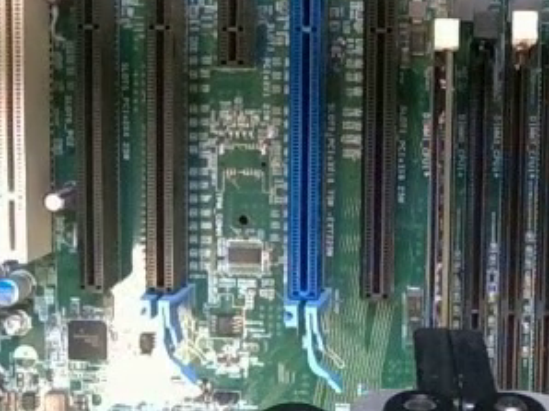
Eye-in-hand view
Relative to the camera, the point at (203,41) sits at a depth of 21cm.
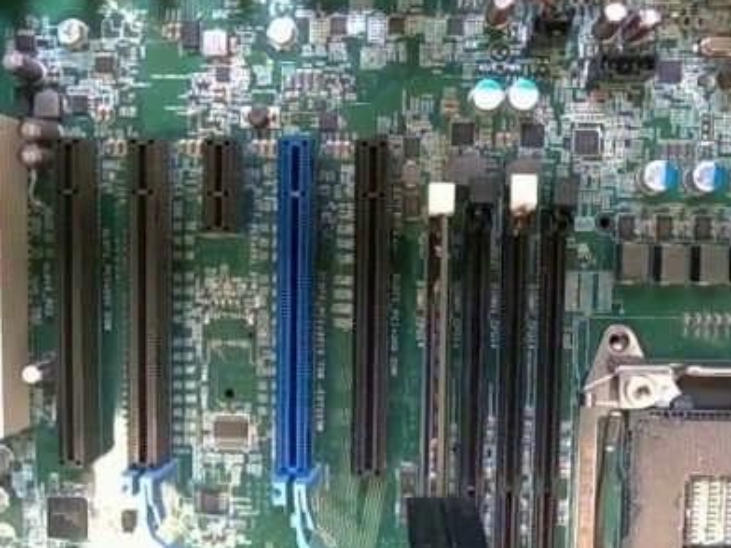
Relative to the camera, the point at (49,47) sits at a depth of 21cm.
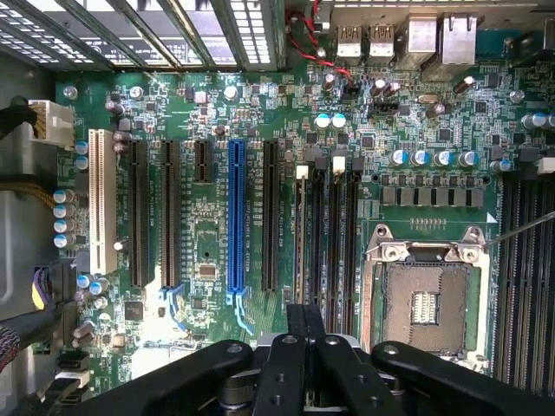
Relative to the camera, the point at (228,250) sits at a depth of 21cm.
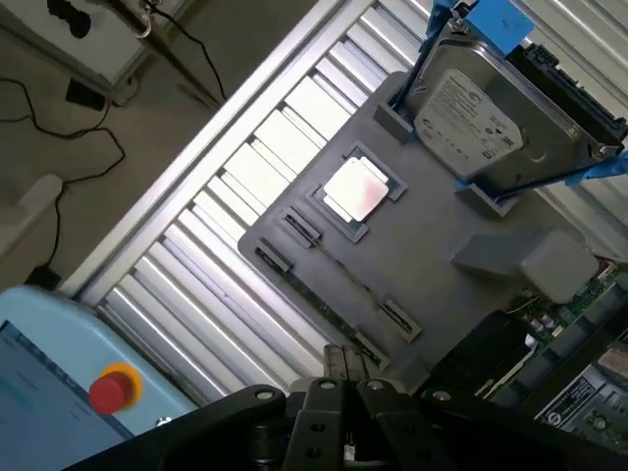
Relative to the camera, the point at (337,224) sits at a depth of 32cm.
